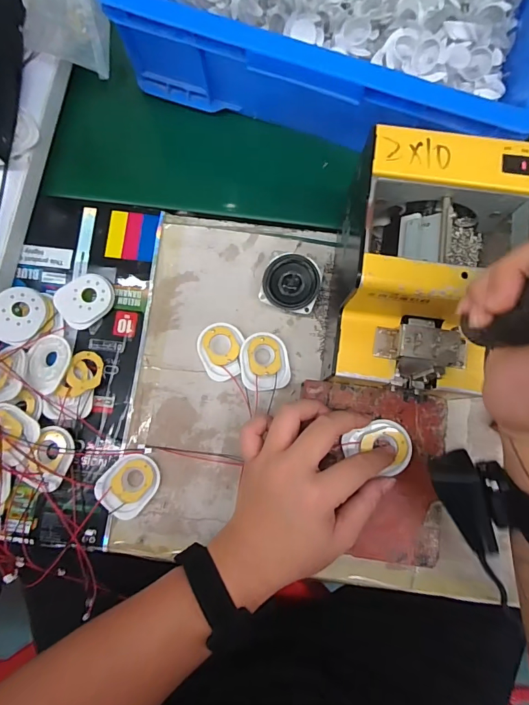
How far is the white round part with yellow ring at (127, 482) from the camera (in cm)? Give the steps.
Opposite edges: (105, 509), (154, 460)
Real size ~ 6.6 cm
Apparent size = sqrt((154 - 105)**2 + (509 - 460)**2) = 69 px
Focal length ~ 400 px
Distance = focal length * real size / apparent size = 400 * 6.6 / 69 = 38.3 cm
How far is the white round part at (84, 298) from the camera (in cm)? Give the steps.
Opposite edges: (61, 317), (110, 282)
Real size ~ 6.3 cm
Apparent size = sqrt((110 - 61)**2 + (317 - 282)**2) = 60 px
Distance = focal length * real size / apparent size = 400 * 6.3 / 60 = 42.0 cm
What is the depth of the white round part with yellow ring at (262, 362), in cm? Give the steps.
Opposite edges: (265, 332), (265, 391)
Real size ~ 5.9 cm
Apparent size = 391 - 332 = 59 px
Distance = focal length * real size / apparent size = 400 * 5.9 / 59 = 40.0 cm
